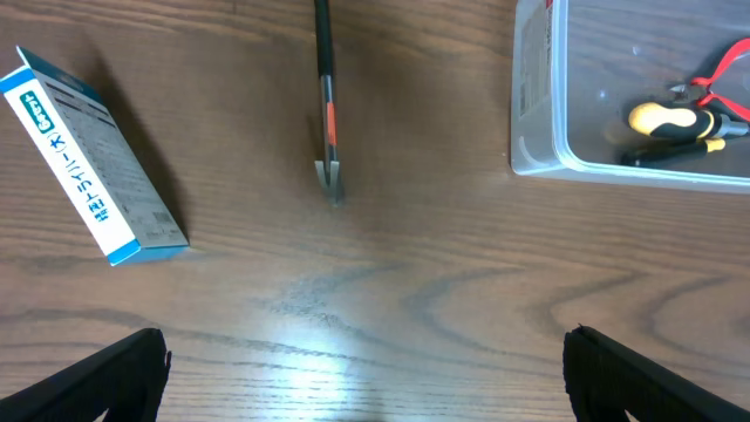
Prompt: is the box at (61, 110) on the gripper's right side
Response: Nope.

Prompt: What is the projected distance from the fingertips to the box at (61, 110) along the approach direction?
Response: I'd say 16.8cm.

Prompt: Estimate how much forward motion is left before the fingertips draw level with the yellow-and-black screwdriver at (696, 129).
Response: That'd be 25.0cm.

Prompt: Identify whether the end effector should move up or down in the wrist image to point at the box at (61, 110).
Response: Should be up.

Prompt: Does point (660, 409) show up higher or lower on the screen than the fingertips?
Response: Point (660, 409) is lower in the picture.

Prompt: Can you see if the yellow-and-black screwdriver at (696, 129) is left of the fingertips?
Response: Nope.

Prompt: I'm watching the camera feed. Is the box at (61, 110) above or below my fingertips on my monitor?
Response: The box at (61, 110) appears above the fingertips in the shot.

